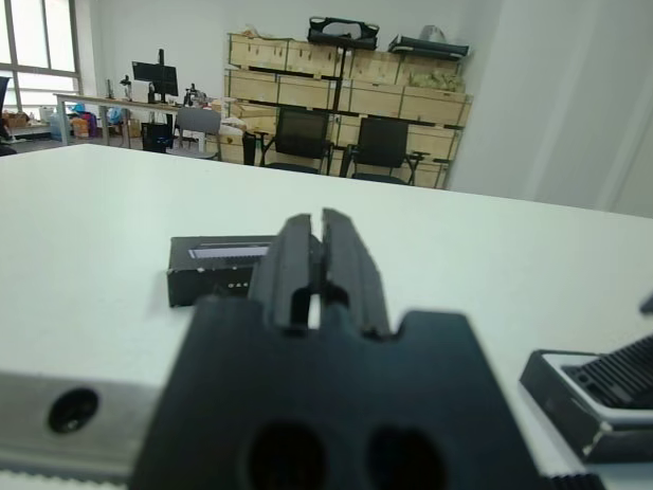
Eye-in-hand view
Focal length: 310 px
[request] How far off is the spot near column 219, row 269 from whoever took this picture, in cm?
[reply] About 18.4 cm.
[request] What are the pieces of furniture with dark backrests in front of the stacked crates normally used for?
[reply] Sitting on
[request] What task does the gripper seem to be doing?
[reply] It seems to be reaching towards or grasping the small dark box on the table.
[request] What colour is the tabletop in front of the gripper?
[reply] White
